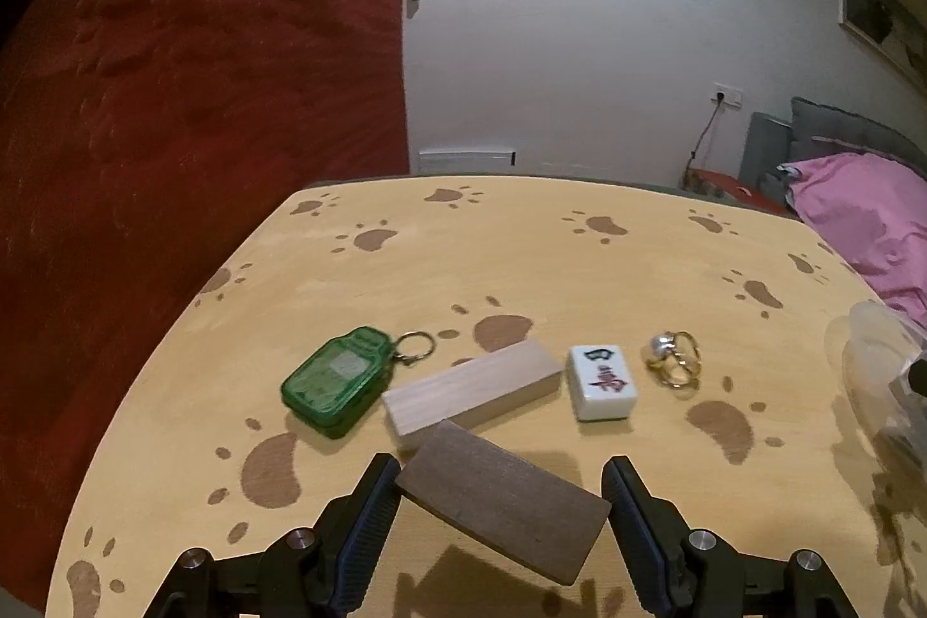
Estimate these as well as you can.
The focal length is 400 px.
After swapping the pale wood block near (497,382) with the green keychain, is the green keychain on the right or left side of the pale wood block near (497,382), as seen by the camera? Right
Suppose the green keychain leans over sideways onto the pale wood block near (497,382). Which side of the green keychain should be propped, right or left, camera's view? Right
